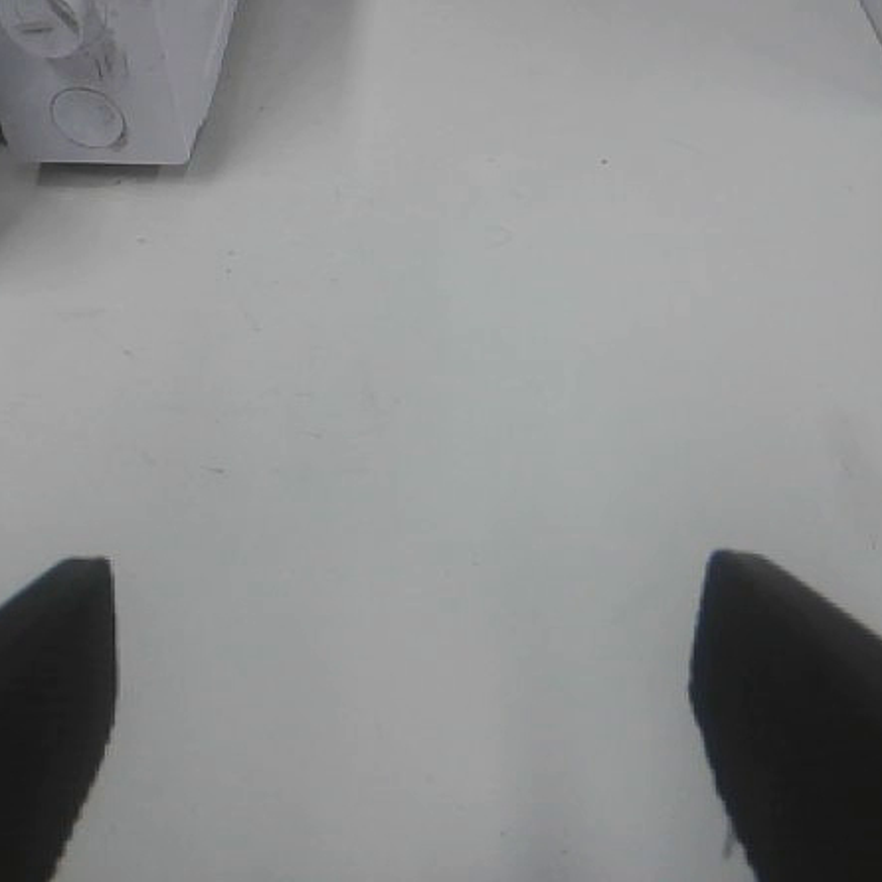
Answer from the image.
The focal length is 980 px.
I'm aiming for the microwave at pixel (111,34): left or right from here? Left
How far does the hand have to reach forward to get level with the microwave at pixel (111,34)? About 0.387m
